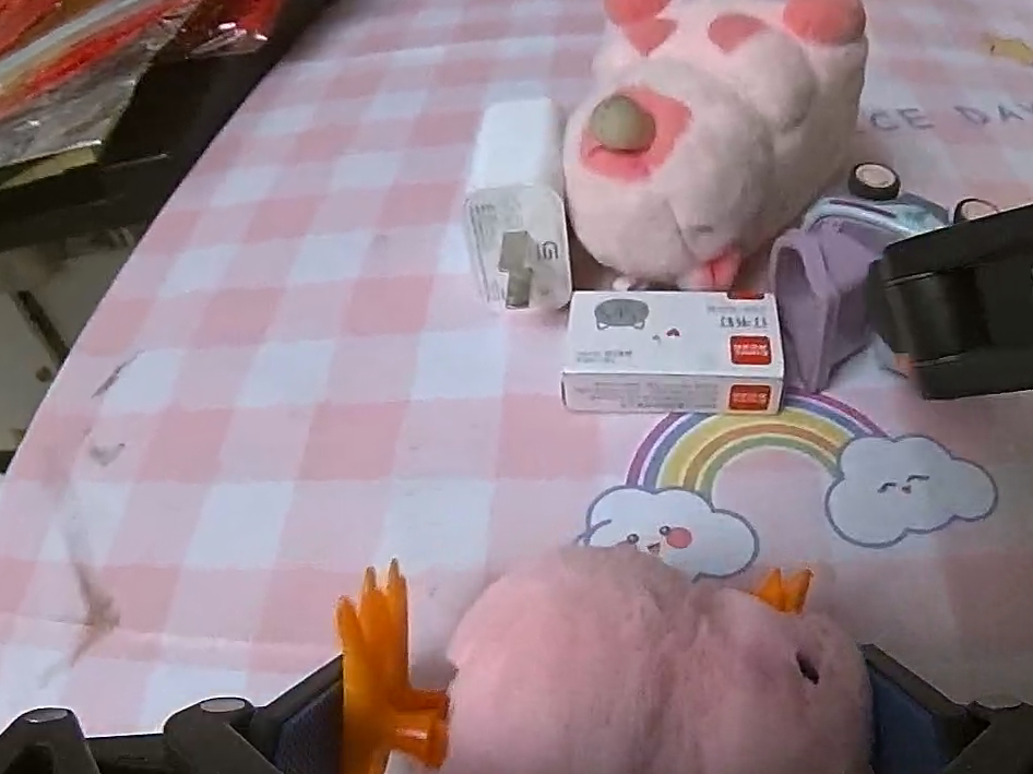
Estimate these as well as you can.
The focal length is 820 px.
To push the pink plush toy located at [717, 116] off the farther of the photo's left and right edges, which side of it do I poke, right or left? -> Right.
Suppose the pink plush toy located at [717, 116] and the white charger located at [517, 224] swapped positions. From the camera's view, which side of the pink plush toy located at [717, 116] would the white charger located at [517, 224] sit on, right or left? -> Right.
